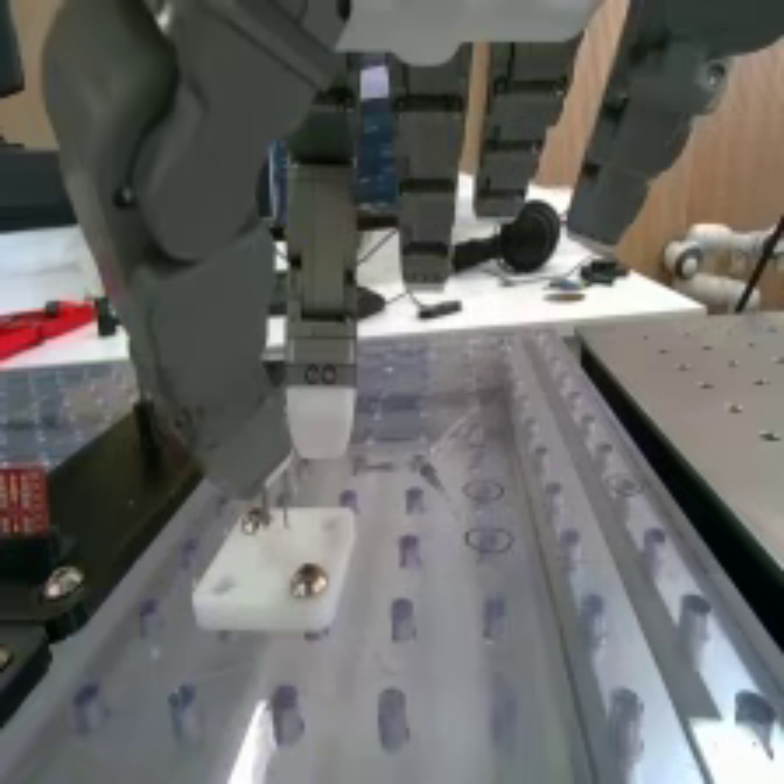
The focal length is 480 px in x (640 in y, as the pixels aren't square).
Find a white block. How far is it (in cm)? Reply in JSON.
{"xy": [253, 586], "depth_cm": 13.2}
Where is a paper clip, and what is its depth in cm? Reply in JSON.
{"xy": [285, 488], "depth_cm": 18.8}
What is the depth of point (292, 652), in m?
0.120
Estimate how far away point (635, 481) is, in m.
0.169
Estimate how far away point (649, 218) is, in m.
2.343
